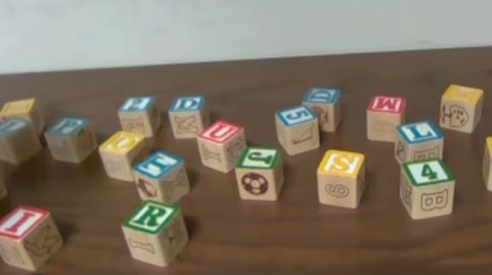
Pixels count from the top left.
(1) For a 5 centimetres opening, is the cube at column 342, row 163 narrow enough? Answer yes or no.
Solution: yes
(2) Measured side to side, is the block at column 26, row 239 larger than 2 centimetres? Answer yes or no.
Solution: yes
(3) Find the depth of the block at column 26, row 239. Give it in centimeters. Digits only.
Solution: 32.7
